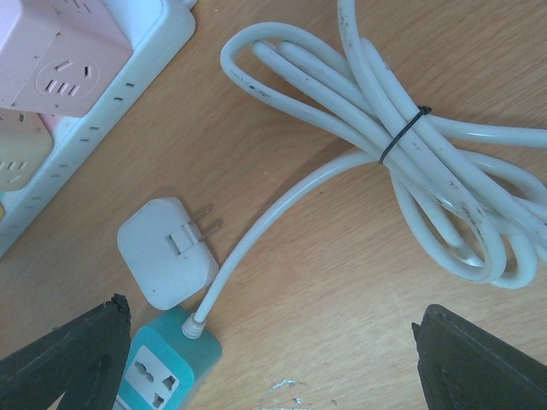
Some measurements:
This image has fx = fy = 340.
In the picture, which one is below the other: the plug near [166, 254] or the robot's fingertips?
the robot's fingertips
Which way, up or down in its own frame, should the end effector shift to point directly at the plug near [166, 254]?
down
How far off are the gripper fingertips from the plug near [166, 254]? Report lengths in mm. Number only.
138
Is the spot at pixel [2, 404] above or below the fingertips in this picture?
below
